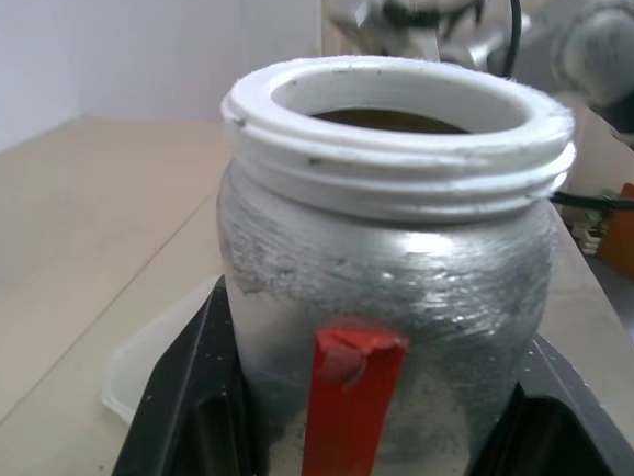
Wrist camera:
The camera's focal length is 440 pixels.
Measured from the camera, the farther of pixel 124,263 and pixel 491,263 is pixel 124,263.
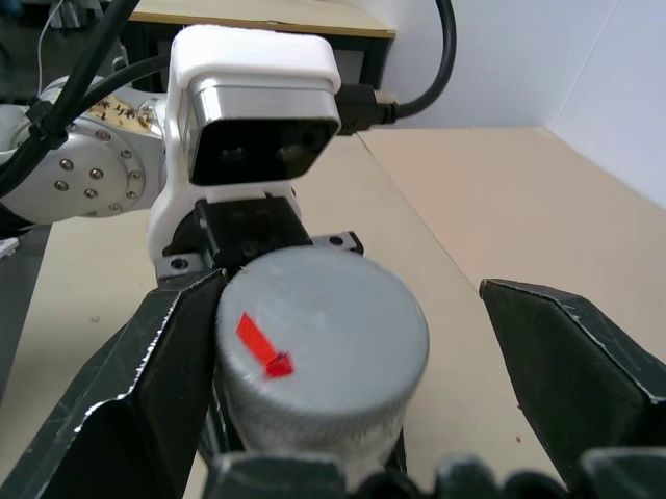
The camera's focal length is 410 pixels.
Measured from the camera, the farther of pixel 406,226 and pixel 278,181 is pixel 406,226.
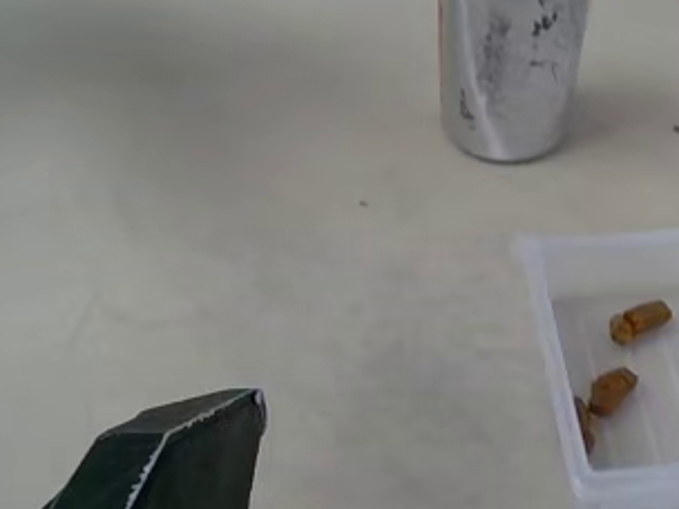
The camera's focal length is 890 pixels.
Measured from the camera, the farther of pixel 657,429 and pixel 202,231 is pixel 202,231.
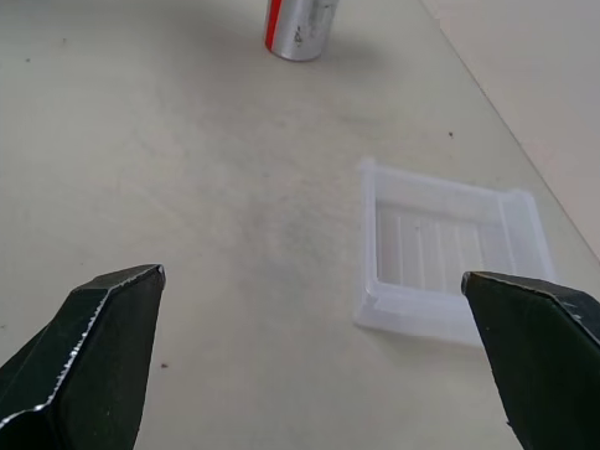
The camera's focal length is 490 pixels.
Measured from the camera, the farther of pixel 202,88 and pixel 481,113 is pixel 481,113.
